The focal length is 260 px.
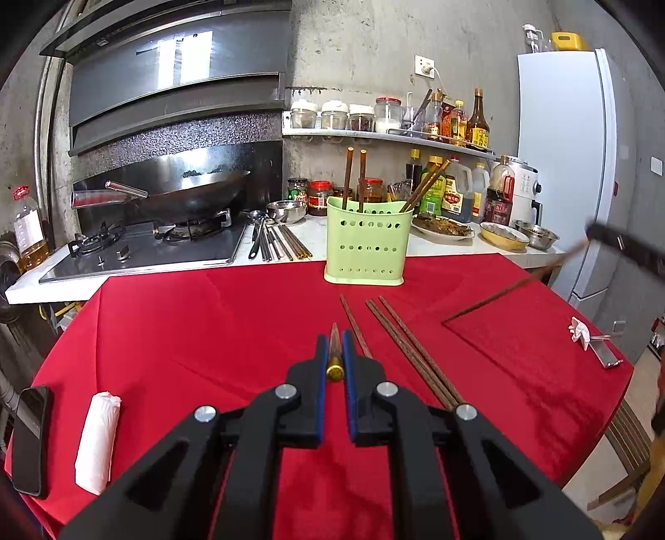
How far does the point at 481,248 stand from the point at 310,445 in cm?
75.0

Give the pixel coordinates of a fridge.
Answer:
(570, 165)

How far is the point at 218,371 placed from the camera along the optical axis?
0.846 feet

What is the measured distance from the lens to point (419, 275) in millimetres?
479

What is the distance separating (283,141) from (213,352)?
740 millimetres

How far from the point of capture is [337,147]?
2.661ft

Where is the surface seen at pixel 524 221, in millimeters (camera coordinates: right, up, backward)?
(800, 242, -823)

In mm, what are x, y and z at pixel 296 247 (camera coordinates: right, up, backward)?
(-81, 76, -589)

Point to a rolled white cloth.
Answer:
(97, 440)

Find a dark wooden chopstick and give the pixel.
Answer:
[334,369]

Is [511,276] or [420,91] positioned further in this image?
[420,91]

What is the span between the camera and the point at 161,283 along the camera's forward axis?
415mm

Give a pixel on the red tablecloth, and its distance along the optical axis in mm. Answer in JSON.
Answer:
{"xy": [187, 332], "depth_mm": 308}

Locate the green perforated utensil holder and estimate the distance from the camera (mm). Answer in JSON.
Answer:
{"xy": [366, 245], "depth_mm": 411}

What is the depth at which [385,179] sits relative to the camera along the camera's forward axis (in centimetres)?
89.6

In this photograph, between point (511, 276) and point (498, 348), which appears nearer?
point (498, 348)

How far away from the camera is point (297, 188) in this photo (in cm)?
80.1

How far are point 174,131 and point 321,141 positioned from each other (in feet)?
1.743

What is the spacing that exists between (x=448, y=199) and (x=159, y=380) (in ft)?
3.379

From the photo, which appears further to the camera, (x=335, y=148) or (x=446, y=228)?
(x=335, y=148)

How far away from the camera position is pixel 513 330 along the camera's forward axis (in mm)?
327

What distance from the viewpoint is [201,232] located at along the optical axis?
616 millimetres

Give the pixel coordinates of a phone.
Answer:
(30, 440)
